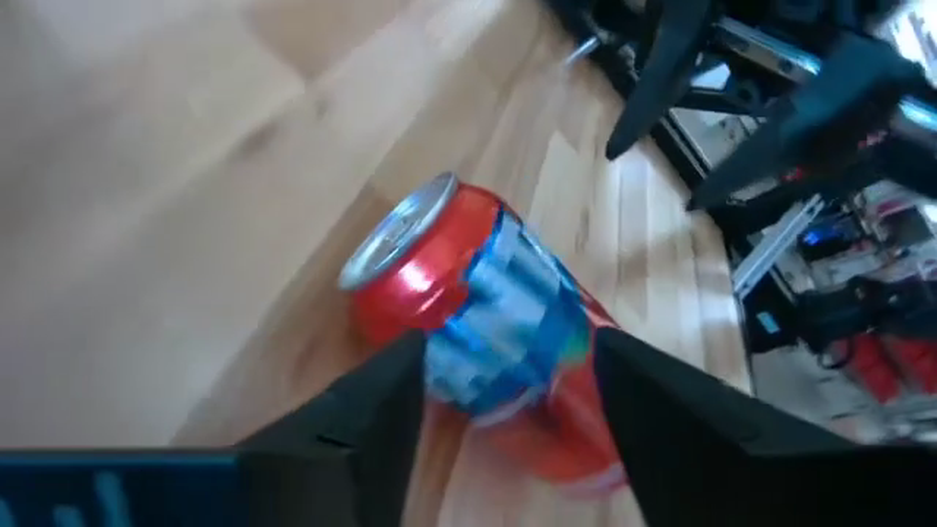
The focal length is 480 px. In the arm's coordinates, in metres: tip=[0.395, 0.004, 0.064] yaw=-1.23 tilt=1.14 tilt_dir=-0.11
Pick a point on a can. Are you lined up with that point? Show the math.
Can: pixel (491, 340)
Going straight down, the gripper lands at: (345, 422)
Error right in the image ≈ 0.014 m
Error up in the image ≈ 0.015 m
Image right, in the arm's axes = (cos(yaw), sin(yaw)) = (cos(-1.23), sin(-1.23)) = (0.334, -0.942)
Image up, in the arm's axes = (-sin(yaw), cos(yaw)) = (0.942, 0.334)
Move = error right · image right + error up · image up = 0.014 · (0.334, -0.942) + 0.015 · (0.942, 0.334) = (0.019, -0.008) m
New position = tip + move = (0.395, 0.004) + (0.019, -0.008) = (0.414, -0.004) m
Distance to move = √(0.019² + (-0.008)²) = 0.021 m
Lined up (within 0.02 m)? 0.021 ≥ 0.02, so no
